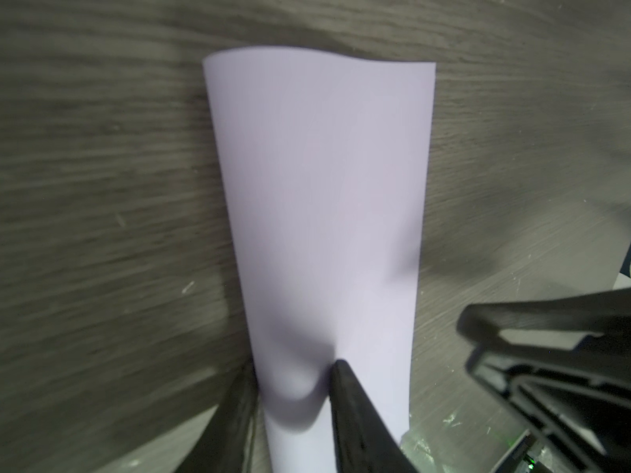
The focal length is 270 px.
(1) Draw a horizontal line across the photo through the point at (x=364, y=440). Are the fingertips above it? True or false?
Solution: True
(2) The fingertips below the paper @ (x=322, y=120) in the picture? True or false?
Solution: True
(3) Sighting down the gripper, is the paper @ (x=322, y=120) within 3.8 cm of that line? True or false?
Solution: False
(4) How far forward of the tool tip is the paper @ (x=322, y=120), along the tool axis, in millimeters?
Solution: 14 mm
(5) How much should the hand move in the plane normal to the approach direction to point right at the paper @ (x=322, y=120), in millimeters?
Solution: 10 mm to the right; 80 mm up
